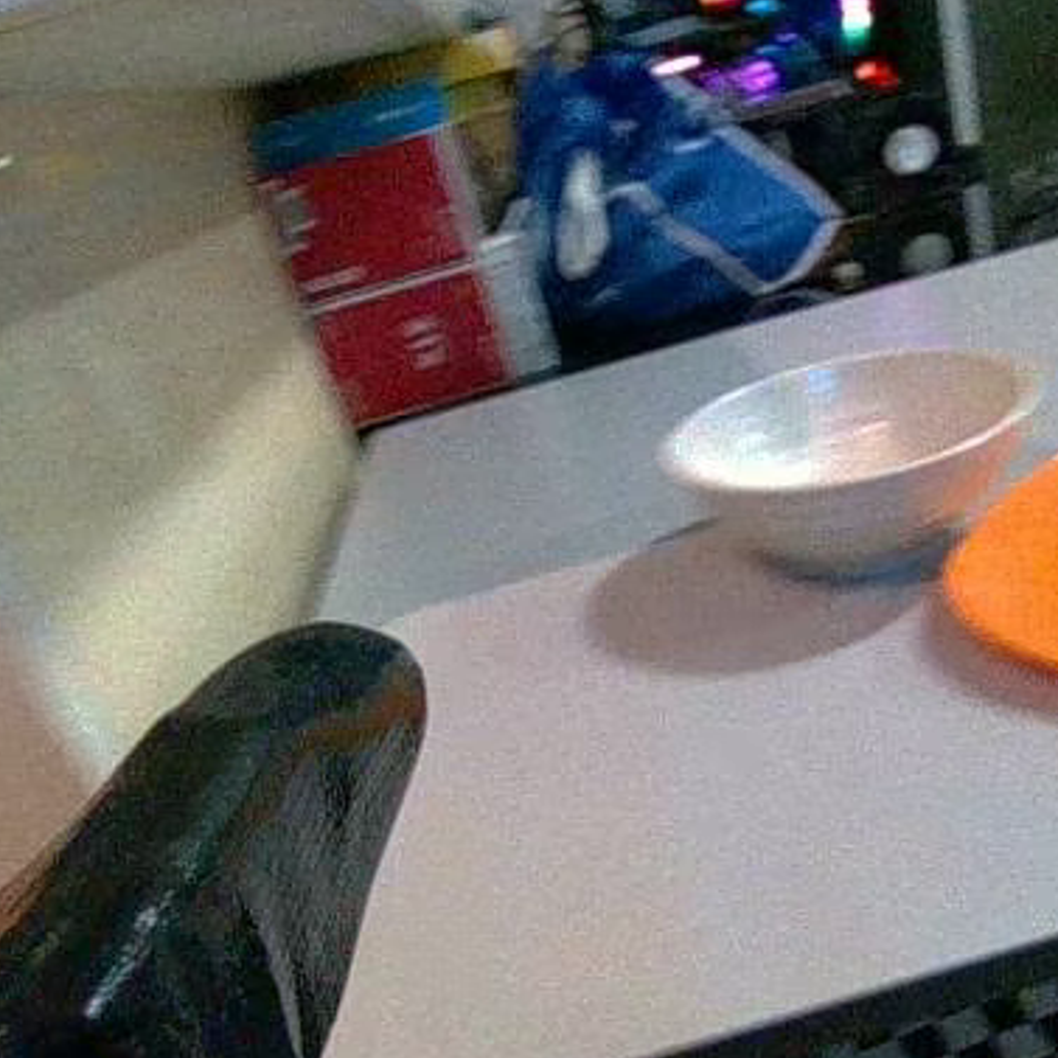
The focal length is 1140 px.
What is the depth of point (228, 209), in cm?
80.9
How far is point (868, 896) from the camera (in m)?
0.314
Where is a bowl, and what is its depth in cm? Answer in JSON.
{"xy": [862, 484], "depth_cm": 40.4}
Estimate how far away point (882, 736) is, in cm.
37.5
